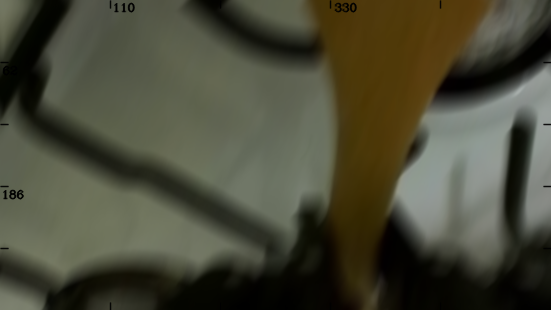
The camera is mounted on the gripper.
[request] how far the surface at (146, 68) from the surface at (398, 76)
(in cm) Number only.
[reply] 10.0
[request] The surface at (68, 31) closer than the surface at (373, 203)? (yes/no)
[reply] No
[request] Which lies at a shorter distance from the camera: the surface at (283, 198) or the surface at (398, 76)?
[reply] surface at (398, 76)
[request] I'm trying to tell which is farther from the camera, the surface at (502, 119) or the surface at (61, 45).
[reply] surface at (502, 119)
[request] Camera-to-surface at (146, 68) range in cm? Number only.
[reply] 18.2
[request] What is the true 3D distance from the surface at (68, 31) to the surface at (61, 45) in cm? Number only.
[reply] 0.6
